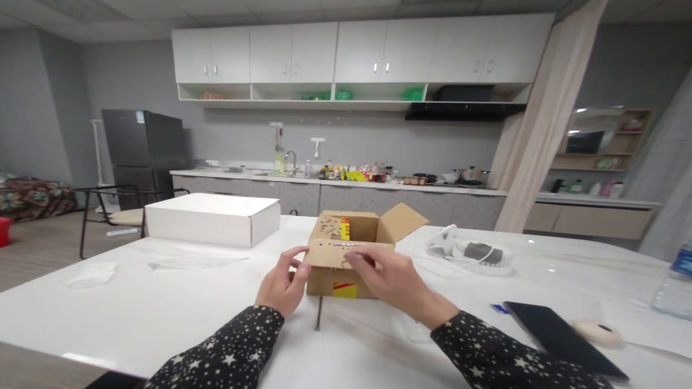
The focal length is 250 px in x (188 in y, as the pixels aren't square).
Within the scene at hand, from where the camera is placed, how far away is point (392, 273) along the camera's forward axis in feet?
0.986

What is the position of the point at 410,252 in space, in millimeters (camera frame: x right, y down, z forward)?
(188, 229, 747)

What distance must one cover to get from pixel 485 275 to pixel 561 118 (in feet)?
6.483

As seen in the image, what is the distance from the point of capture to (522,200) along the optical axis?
218.1 cm

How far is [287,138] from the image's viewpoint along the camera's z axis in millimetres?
2881

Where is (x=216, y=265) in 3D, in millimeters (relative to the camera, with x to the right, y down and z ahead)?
(-311, 227, 561)

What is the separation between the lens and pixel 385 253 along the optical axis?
307mm

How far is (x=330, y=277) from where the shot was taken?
0.467m

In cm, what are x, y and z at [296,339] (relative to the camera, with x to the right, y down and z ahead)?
(-7.4, 28.7, 35.2)

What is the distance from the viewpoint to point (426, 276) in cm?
61.2

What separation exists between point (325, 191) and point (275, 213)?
1561 millimetres

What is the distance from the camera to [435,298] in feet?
1.027

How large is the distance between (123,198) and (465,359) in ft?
11.476

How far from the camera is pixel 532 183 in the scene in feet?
7.055

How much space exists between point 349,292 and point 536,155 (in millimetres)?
2329

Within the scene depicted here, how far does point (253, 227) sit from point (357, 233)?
29.8cm

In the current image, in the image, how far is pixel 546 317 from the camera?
47.0 centimetres
